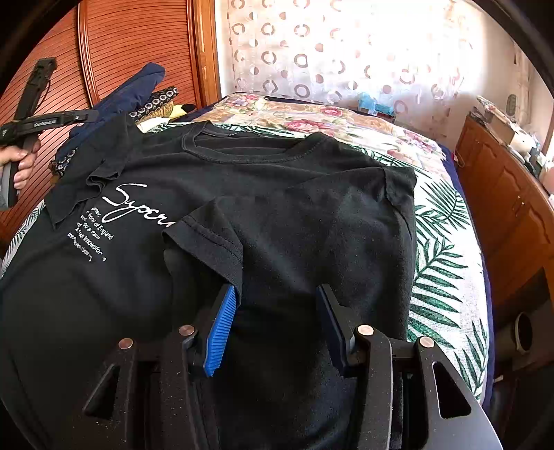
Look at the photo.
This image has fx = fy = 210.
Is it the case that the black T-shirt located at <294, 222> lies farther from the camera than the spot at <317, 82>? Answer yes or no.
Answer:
no
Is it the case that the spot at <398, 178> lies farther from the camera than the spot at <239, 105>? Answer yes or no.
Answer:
no
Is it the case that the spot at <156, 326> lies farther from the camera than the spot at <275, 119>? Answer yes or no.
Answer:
no
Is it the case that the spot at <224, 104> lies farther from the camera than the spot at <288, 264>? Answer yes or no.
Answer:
yes
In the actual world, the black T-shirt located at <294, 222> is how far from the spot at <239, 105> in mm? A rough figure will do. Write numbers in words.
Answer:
one thousand two hundred two millimetres
